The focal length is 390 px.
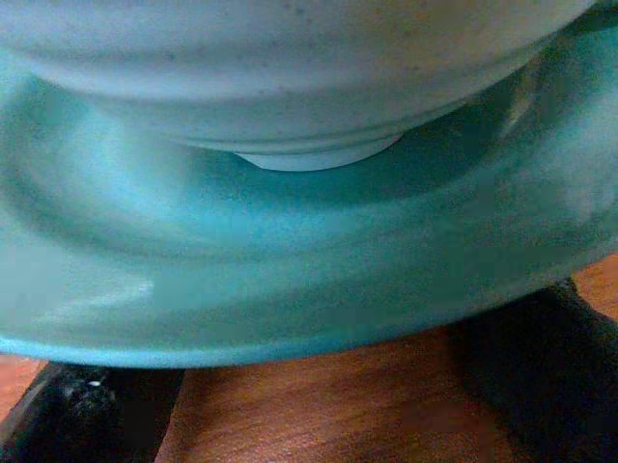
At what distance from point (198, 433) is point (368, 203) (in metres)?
0.07

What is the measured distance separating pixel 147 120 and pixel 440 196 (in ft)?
0.20

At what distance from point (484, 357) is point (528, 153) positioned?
0.04m

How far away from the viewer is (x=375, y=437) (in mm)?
86

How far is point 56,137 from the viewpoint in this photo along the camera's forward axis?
0.13m

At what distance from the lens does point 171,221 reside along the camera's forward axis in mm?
94

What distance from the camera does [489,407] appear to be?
0.09 meters

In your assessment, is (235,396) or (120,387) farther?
(235,396)

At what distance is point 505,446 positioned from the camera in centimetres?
8.1

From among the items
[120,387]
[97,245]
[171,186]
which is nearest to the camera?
[120,387]

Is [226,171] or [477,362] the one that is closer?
[477,362]

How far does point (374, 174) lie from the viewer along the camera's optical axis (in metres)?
0.09

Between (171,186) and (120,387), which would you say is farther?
(171,186)

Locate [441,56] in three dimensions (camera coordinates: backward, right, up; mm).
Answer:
(-57, 20, 26)

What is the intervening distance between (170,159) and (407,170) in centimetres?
6.6

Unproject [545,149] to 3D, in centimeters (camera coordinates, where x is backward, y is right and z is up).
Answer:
(-7.9, 4.9, 1.6)

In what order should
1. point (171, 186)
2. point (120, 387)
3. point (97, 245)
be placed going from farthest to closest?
point (171, 186) → point (97, 245) → point (120, 387)

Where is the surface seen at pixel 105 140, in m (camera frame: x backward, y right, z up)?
(-0.120, -0.063, 0.027)

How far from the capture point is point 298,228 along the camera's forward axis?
0.280 ft

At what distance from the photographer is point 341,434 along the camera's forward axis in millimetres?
87

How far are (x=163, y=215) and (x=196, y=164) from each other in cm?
1.9

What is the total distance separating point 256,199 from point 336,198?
0.065ft

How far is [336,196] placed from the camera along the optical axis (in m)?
0.09
